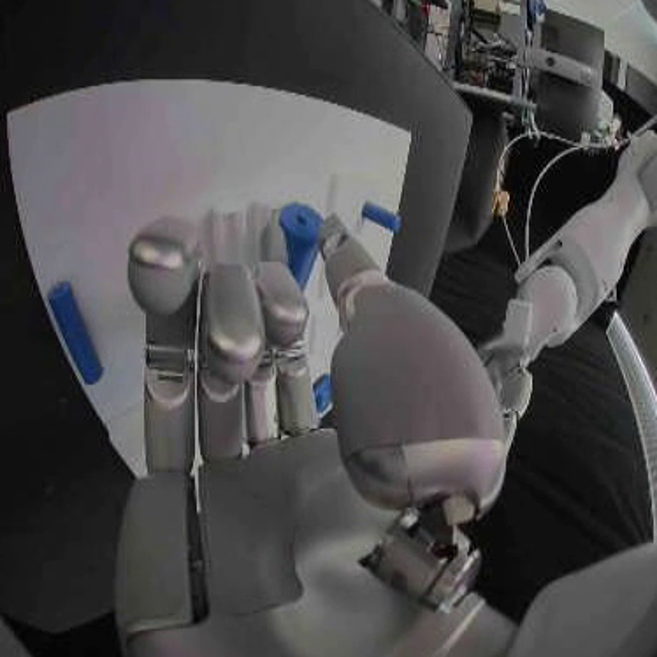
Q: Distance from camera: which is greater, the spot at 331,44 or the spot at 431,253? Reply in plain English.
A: Of the spot at 331,44 and the spot at 431,253, the more remote from the camera is the spot at 431,253.
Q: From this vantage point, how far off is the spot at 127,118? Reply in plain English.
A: The z-distance from the camera to the spot at 127,118 is 0.072 m.
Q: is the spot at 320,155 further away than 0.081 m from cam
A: yes
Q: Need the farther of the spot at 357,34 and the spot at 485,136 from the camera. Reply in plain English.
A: From the camera's viewpoint, the farther of the spot at 357,34 and the spot at 485,136 is the spot at 485,136.
